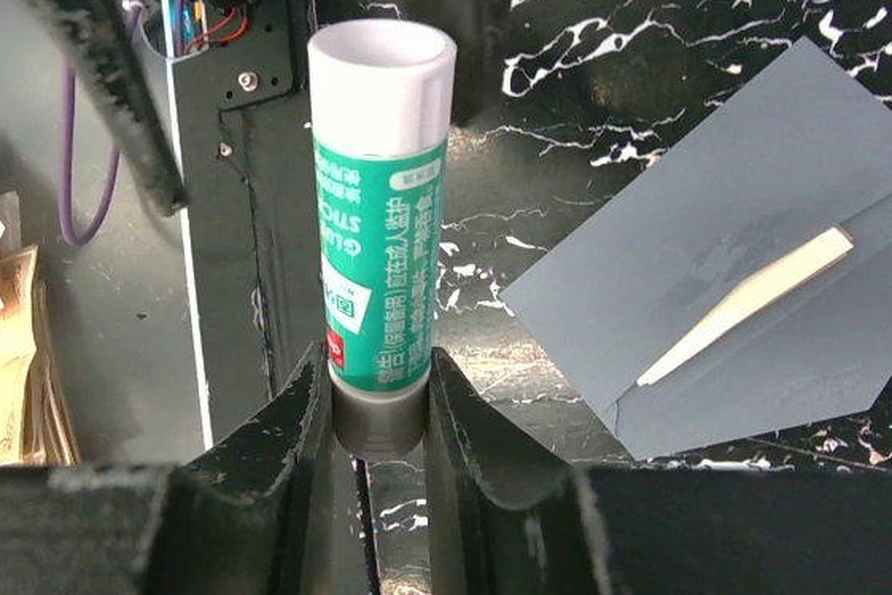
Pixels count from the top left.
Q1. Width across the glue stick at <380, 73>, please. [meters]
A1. 0.018 m

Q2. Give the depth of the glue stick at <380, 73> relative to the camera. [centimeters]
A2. 7.3 cm

